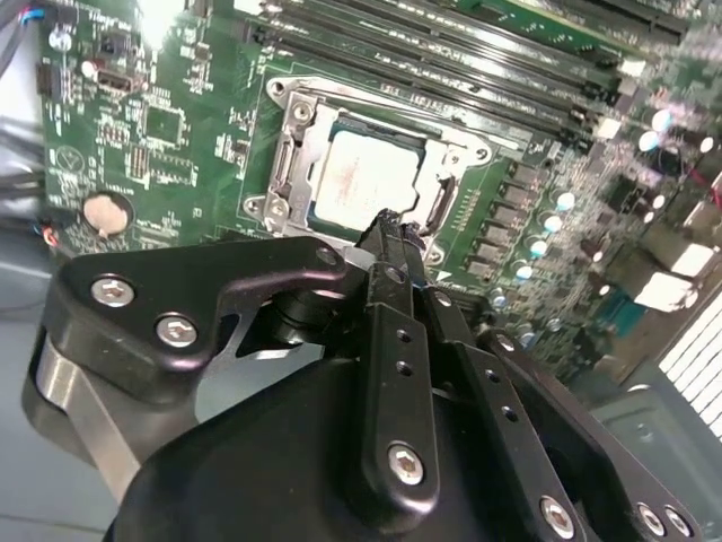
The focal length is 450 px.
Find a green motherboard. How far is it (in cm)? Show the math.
Pixel: (508, 123)
Edge pixels: (46, 188), (709, 188)
Span in the image = 709 - 46 = 663 px
Real span ≈ 30.5 cm
Depth = focal length · real span / span in the image = 450 · 30.5 / 663 = 20.7 cm
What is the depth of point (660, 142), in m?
0.199
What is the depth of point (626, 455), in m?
0.091
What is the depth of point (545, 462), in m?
0.074
